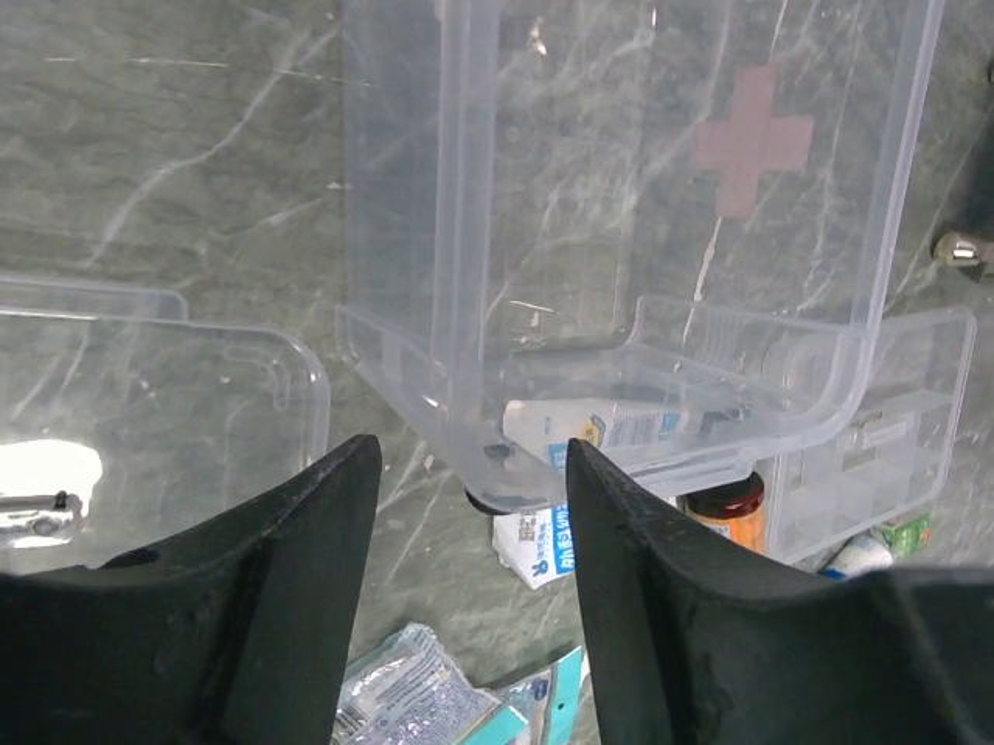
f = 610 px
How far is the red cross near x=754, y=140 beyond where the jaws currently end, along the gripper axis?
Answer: 9.0 inches
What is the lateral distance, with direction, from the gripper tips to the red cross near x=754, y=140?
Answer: Right 5.4 inches
